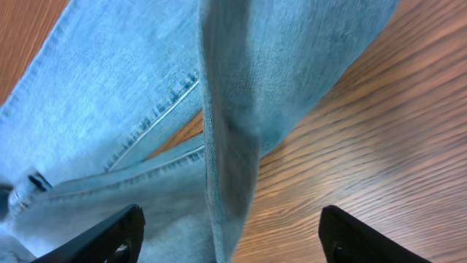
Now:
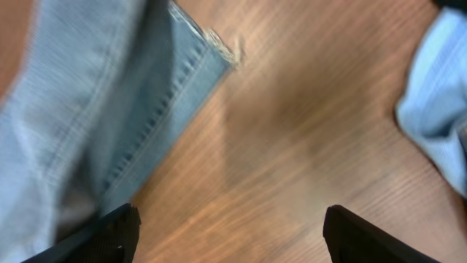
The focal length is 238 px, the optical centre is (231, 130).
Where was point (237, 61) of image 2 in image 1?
out of view
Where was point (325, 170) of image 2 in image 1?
[446, 97]
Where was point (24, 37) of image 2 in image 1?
out of view
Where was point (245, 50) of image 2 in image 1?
out of view
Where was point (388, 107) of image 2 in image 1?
out of view
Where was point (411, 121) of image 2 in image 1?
out of view
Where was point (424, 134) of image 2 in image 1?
out of view
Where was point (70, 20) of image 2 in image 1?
out of view
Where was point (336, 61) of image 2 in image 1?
out of view
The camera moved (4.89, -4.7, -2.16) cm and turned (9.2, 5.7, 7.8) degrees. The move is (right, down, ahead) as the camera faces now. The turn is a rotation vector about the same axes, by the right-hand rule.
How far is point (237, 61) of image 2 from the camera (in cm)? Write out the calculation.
In image 1: out of view, so can't triangulate
Depth by eye ≈ 19.0 cm
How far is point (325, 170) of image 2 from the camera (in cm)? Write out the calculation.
In image 1: (446, 97)
Lens distortion: small
Without the rotation = (446, 97) rotated by (-9.2, -5.7, -7.8) degrees = (400, 112)
Disparity in x = 400 − 325 = 75 px
Pixels from centre = 400 − 231 = 169 px
Depth = (focal length × move right − pixels from centre × move ahead) ÷ disparity = (238 × 4.89 − 169 × (-2.16)) ÷ 75 = (1163.82 − (-365.04)) ÷ 75 = 1528.86 ÷ 75 = 20.4 cm
